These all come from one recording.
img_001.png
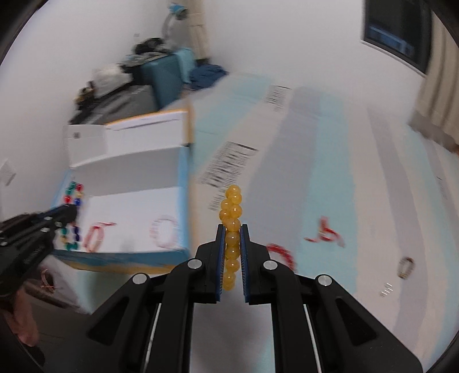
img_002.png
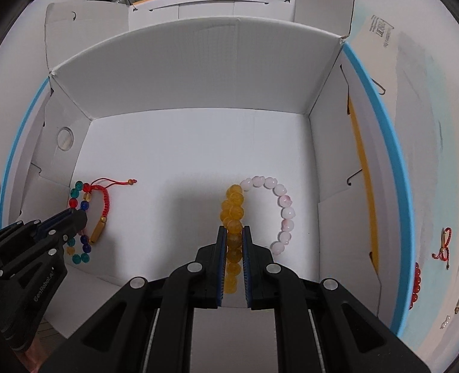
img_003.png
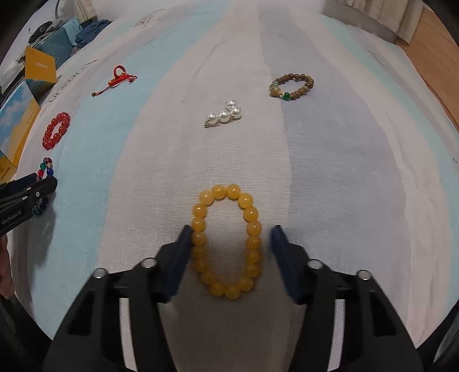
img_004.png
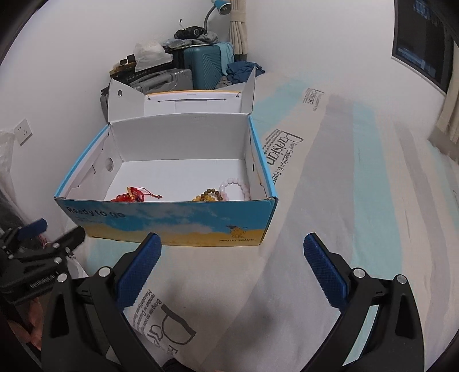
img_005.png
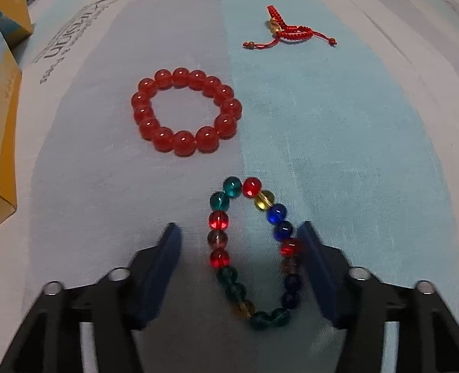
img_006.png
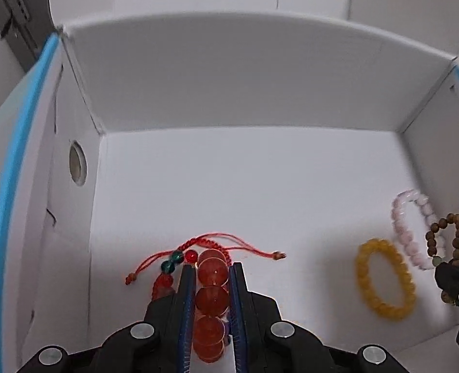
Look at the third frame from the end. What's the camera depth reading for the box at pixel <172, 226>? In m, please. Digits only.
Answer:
0.222
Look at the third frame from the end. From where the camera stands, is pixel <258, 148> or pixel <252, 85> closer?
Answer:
pixel <258, 148>
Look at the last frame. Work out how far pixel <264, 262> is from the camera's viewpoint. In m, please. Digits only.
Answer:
0.222
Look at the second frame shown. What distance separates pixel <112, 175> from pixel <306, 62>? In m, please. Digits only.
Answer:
0.248
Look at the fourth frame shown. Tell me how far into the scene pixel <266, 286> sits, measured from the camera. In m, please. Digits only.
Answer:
0.230
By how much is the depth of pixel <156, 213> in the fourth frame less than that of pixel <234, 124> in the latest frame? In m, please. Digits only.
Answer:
0.077
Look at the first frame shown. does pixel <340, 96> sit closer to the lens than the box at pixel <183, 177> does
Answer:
No
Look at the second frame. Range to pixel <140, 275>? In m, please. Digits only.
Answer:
0.163
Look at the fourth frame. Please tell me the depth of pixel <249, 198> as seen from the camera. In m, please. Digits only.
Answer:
0.344
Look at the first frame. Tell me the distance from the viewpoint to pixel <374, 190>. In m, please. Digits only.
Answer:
0.427
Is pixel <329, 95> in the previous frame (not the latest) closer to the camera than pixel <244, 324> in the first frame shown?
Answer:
Yes
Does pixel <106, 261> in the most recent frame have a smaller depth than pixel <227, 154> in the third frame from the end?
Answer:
Yes
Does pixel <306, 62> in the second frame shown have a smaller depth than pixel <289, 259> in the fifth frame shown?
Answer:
No
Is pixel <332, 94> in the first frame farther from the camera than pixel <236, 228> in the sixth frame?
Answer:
Yes
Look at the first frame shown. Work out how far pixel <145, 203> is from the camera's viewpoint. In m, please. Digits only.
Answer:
0.401
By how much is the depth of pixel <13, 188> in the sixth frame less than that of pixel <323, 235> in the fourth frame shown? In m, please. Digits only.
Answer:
0.178
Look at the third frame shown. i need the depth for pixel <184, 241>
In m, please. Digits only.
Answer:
0.096
